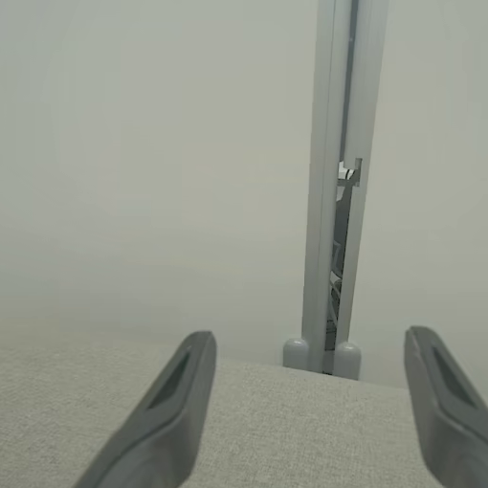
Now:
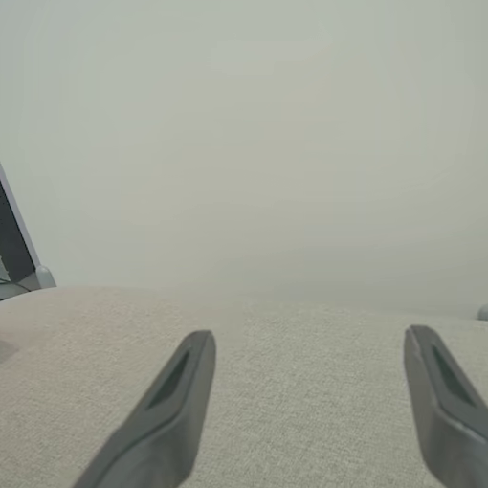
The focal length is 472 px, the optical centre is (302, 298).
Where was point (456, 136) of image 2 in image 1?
[264, 182]
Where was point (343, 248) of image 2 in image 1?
[155, 276]
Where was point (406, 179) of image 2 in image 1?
[217, 216]
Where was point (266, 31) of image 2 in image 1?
[79, 45]
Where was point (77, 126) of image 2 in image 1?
out of view
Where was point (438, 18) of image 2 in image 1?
[249, 69]
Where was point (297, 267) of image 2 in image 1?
[107, 291]
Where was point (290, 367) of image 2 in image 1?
[22, 421]
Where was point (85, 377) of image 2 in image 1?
out of view
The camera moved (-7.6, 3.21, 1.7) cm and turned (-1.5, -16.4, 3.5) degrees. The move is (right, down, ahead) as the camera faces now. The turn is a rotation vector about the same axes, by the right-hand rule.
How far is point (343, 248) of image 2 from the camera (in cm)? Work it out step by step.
Same point in image 1: (155, 276)
Lens distortion: small
Corrected for the turn = (155, 276) rotated by (1.5, 16.4, -3.5) degrees = (293, 269)
Parallax in x = 293 − 343 = -50 px
Pixels from centre = 293 − 302 = -9 px
Depth = (focal length × move right − pixels from centre × move ahead) ÷ parallax = (472 × (-7.6) − (-9) × 1.7) ÷ (-50) = (-3587.2 − (-15.3)) ÷ (-50) = -3571.9 ÷ (-50) = 71.4 cm
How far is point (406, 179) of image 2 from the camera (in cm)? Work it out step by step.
Same point in image 1: (217, 216)
Lens distortion: small
Corrected for the turn = (217, 216) rotated by (1.5, 16.4, -3.5) degrees = (348, 205)
Parallax in x = 348 − 406 = -58 px
Pixels from centre = 348 − 302 = 46 px
Depth = (focal length × move right − pixels from centre × move ahead) ÷ parallax = (472 × (-7.6) − 46 × 1.7) ÷ (-58) = (-3587.2 − 78.2) ÷ (-58) = -3665.4 ÷ (-58) = 63.2 cm
